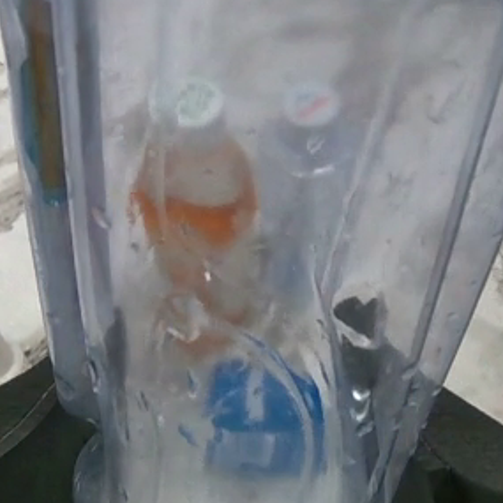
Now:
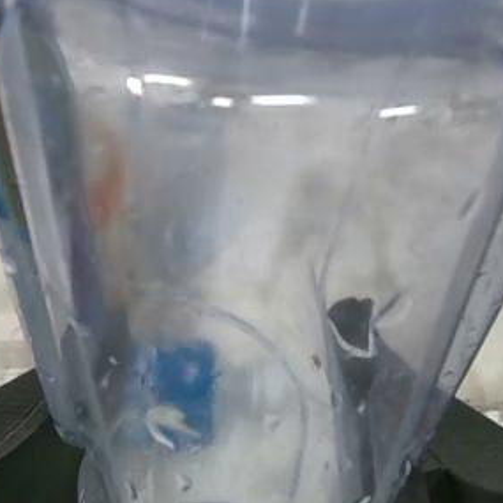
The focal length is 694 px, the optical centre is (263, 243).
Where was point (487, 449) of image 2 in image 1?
on the gripper
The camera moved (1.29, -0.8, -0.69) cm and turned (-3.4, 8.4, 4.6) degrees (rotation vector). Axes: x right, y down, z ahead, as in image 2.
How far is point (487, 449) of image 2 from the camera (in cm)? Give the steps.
In image 1: it moves with the camera, so can't triangulate
Estimated depth ≈ 7.8 cm
